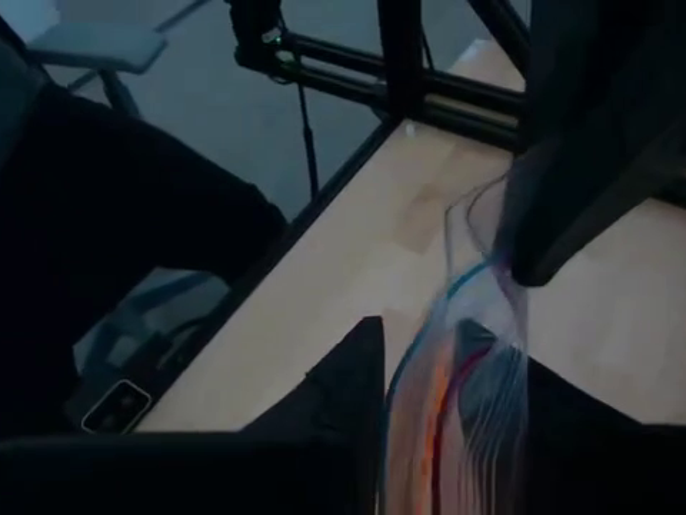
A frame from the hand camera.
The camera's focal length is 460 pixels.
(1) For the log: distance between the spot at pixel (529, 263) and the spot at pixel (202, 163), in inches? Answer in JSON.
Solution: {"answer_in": 29.0}
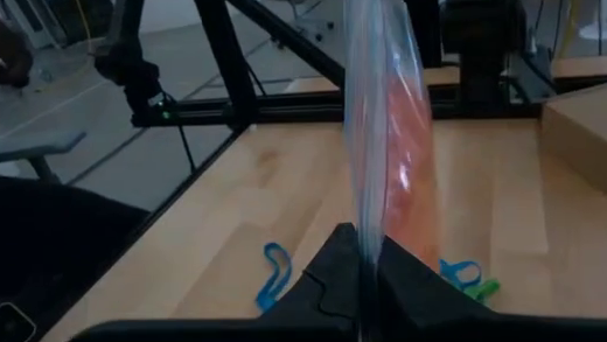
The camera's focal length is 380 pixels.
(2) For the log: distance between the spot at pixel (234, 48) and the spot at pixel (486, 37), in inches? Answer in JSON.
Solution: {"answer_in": 13.9}
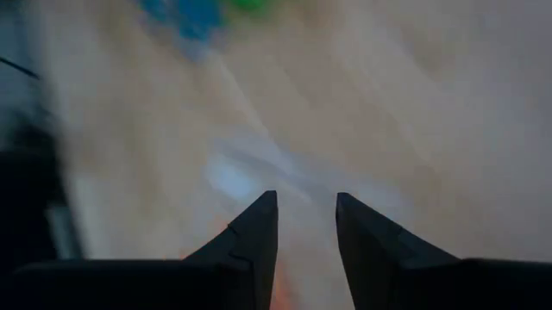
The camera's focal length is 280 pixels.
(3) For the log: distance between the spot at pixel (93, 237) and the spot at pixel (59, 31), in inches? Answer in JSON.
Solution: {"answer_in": 14.0}
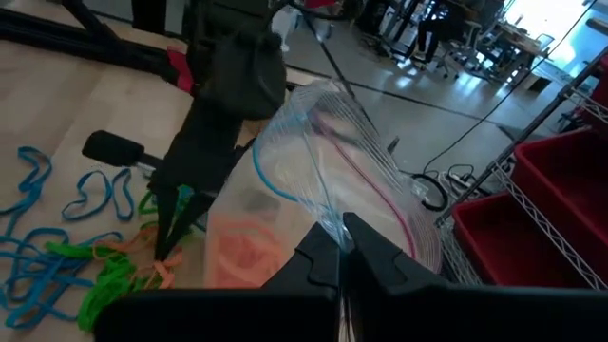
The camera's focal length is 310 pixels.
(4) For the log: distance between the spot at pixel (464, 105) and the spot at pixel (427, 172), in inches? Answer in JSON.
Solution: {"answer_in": 81.1}
